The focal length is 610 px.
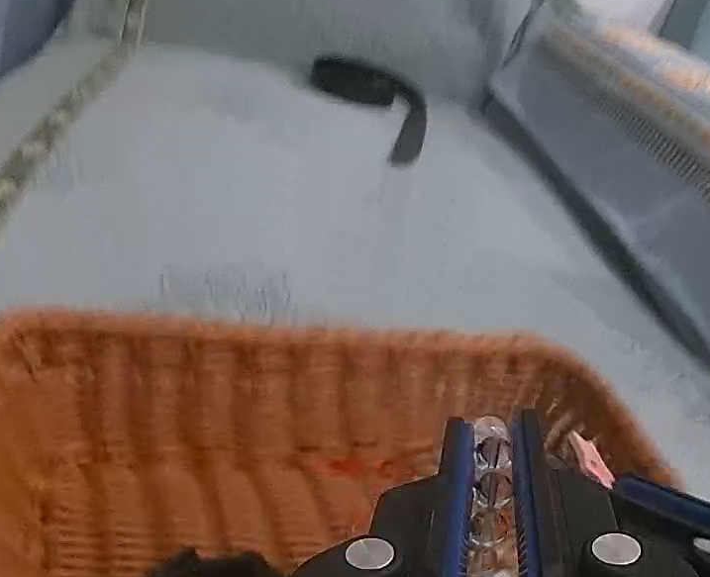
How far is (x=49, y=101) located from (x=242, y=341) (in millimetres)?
513

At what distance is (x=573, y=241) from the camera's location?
63.7 centimetres

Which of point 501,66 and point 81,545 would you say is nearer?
point 81,545

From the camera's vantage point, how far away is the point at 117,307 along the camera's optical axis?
0.344m

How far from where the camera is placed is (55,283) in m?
0.348

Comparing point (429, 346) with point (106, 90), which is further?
point (106, 90)

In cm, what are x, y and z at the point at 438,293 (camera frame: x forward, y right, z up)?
(45.3, 6.2, -0.4)

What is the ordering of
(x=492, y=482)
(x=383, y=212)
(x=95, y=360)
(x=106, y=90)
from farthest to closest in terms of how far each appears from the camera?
(x=106, y=90) → (x=383, y=212) → (x=95, y=360) → (x=492, y=482)

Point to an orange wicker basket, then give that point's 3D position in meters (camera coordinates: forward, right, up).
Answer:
[101,422], at (0.243, -0.112, -0.056)

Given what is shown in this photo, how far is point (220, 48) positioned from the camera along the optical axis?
36.32 inches

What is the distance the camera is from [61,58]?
2.453 feet

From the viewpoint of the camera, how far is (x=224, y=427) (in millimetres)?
258

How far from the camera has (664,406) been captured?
1.324ft

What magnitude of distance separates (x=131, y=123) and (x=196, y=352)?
431 millimetres

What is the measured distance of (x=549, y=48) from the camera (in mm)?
930

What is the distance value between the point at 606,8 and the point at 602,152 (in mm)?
681

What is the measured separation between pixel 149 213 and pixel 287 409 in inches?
9.73

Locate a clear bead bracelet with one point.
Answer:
(492, 471)

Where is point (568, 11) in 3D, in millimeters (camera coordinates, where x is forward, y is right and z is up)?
(964, 364, 504)
